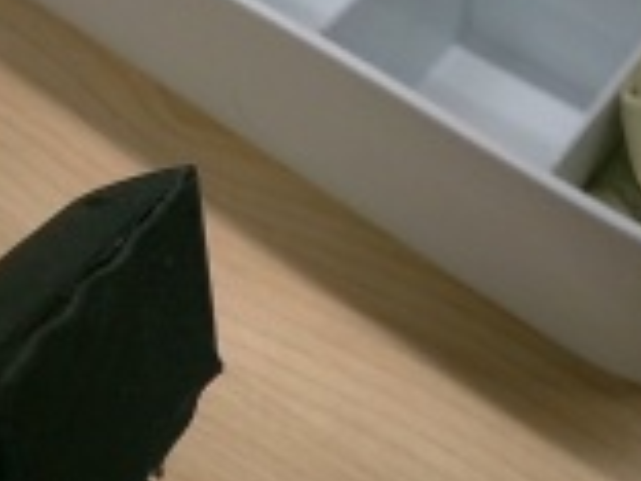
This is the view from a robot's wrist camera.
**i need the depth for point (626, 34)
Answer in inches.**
Estimated at 9 inches.

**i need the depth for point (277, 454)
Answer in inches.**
Estimated at 9 inches.

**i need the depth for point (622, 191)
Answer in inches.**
Estimated at 8 inches.

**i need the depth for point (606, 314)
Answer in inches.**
Estimated at 7 inches.

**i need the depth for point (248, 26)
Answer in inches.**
Estimated at 7 inches.

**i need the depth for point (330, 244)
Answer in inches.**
Estimated at 9 inches.

